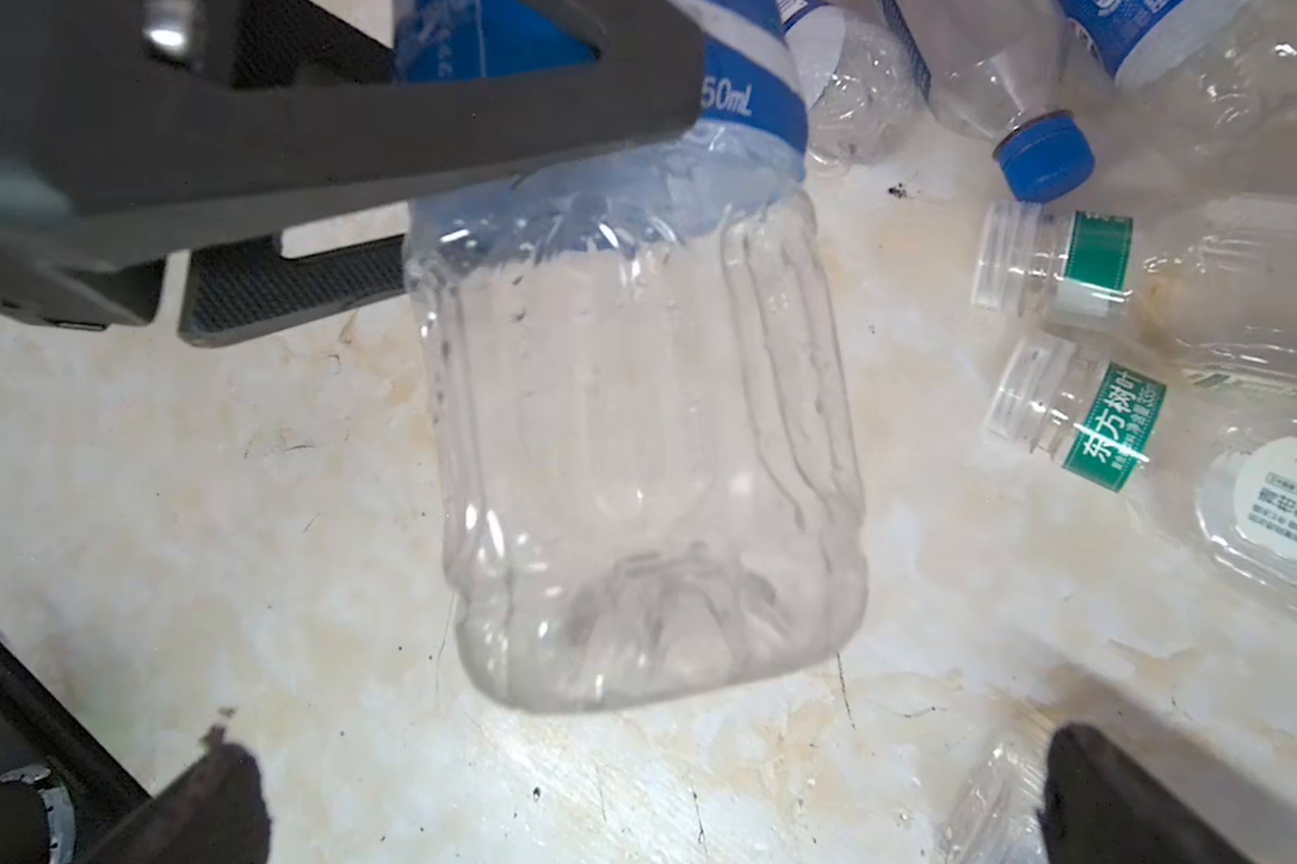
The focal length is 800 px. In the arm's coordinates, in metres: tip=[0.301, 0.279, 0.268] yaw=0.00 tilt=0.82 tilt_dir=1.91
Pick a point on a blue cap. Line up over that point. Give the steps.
Blue cap: at (1047, 161)
Spot straight below the gripper: (855, 633)
Offset right in the image ≈ 0.087 m
Offset up in the image ≈ 0.160 m
Image right, in the arm's axes = (cos(yaw), sin(yaw)) = (cos(0.00), sin(0.00)) = (1.000, 0.000)
Image up, in the arm's axes = (-sin(yaw), cos(yaw)) = (0.000, 1.000)
Move = offset right · image right + offset up · image up = 0.087 · (1.000, 0.000) + 0.160 · (0.000, 1.000) = (0.087, 0.160) m
New position = tip + move = (0.301, 0.279) + (0.087, 0.160) = (0.388, 0.439) m
Distance to move = √(0.087² + 0.160²) = 0.182 m
Lined up to begin with (within 0.02 m)? 0.182 ≥ 0.02, so no
